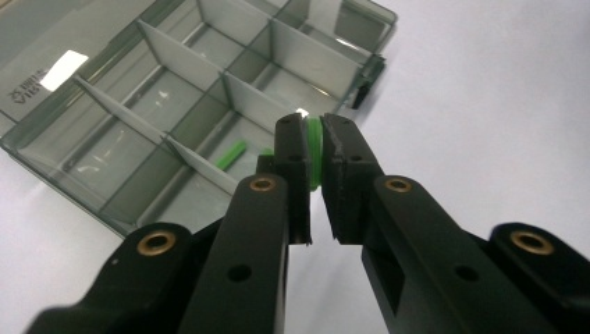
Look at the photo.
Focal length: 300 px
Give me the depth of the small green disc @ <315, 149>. 10.1 cm
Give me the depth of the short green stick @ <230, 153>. 19.0 cm
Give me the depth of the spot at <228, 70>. 17.1 cm
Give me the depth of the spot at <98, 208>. 17.7 cm
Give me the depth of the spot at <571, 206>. 20.1 cm
